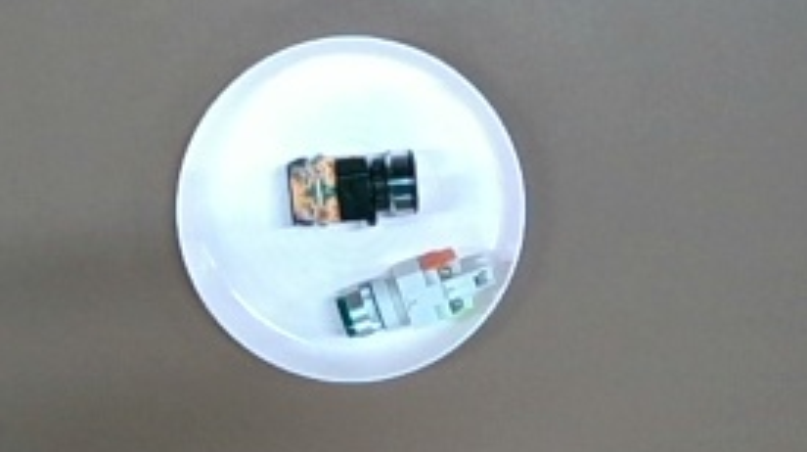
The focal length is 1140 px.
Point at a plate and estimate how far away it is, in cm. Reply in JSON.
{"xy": [250, 262], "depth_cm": 61.9}
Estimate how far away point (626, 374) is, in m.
0.629
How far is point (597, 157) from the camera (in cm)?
61.2
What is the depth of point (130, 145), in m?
0.616
